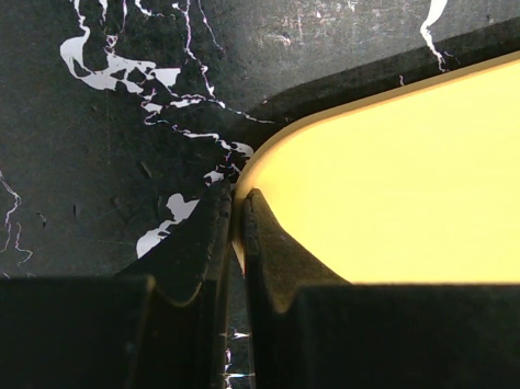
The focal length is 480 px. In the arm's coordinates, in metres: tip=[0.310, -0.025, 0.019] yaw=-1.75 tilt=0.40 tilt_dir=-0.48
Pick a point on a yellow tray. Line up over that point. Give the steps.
Yellow tray: pixel (512, 172)
Where the gripper would land: (235, 192)
Gap right in the picture ≈ 0.094 m
Gap up in the picture ≈ 0.002 m
Picture right, in the arm's axes = (cos(yaw), sin(yaw)) = (cos(-1.75), sin(-1.75)) = (-0.178, -0.984)
Picture up, in the arm's axes = (-sin(yaw), cos(yaw)) = (0.984, -0.178)
Move = gap right × picture right + gap up × picture up = 0.094 × (-0.178, -0.984) + 0.002 × (0.984, -0.178) = (-0.015, -0.093) m
Target = tip + move = (0.310, -0.025) + (-0.015, -0.093) = (0.295, -0.118) m
Distance to move = √((-0.015)² + (-0.093)²) = 0.094 m
Already lined up (within 0.02 m)? 0.094 ≥ 0.02, so no
